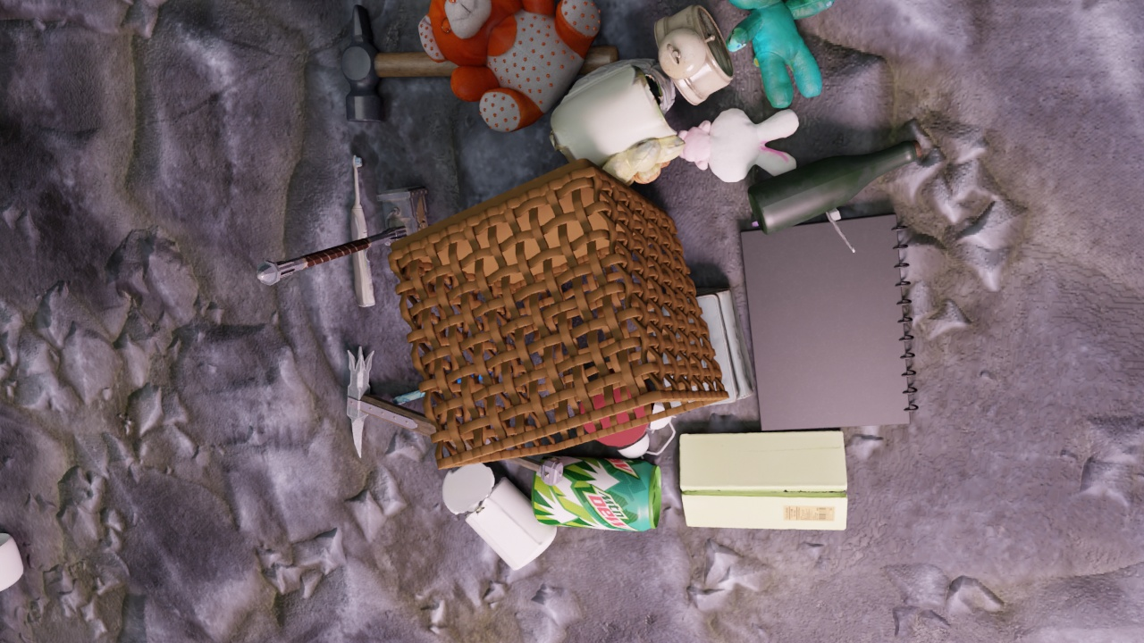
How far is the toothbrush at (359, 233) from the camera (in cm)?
101.1
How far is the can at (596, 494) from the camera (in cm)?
98.1
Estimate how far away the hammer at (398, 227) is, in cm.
84.9
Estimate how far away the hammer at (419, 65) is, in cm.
91.7
